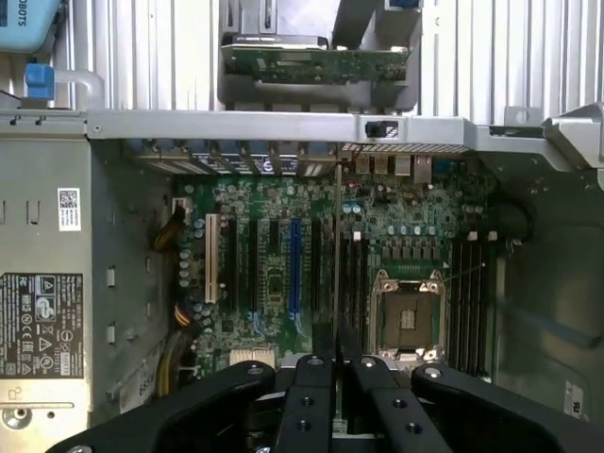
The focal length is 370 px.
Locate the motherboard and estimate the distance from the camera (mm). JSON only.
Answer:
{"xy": [274, 284], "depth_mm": 374}

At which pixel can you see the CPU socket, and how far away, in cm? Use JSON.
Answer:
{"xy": [407, 316], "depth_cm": 37.8}

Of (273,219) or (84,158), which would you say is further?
(273,219)

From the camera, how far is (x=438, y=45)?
392 mm

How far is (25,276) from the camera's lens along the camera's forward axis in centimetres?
22.0

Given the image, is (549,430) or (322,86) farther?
(322,86)

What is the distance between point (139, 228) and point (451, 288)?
301mm

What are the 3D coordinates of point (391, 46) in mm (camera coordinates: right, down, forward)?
(94, -192, 384)

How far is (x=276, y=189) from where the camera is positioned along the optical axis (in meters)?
0.37

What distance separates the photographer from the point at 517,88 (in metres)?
0.40

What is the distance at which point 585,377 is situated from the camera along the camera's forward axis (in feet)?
0.88

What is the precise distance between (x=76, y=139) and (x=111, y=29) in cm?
22.9

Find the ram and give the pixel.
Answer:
(335, 246)

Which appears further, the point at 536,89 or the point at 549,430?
the point at 536,89

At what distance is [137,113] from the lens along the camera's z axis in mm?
215

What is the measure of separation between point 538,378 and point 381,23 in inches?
14.21

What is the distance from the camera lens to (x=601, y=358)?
0.842 ft

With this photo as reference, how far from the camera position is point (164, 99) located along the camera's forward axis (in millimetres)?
380

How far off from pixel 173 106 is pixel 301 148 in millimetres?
208

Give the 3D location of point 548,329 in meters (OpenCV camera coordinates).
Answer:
(0.208, 0.083, 0.308)
